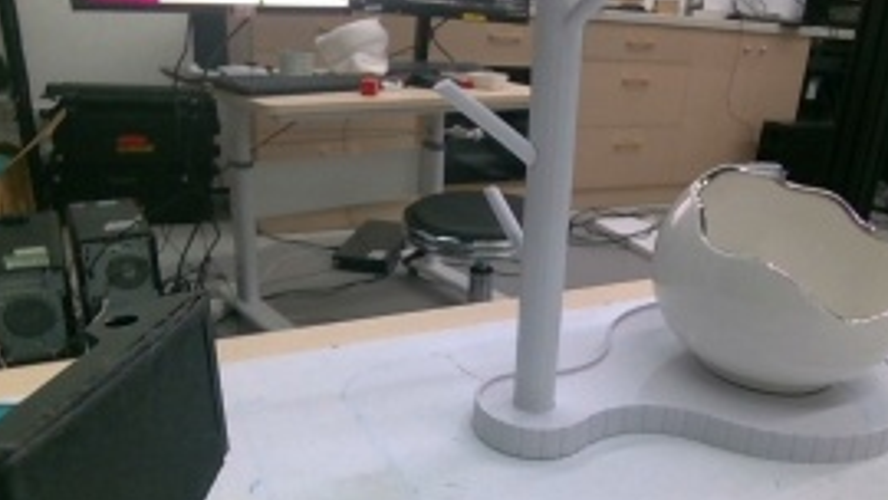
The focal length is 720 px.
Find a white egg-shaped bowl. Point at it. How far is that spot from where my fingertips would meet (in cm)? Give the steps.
Where the fingertips would meet: at (551, 330), depth ≈ 11.4 cm
White egg-shaped bowl: at (787, 284), depth ≈ 32.5 cm
Ahead = object depth - fingertip depth = 32.5 - 11.4 = 21.1 cm
Right of the fingertips ≈ 12.5 cm
Down from the fingertips ≈ -0.7 cm
Distance = √(ahead² + right² + down²) = √(21.1² + 12.5² + (-0.7)²) = 24.5 cm
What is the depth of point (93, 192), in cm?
251.5
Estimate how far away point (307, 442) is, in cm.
33.7
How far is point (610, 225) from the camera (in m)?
3.021
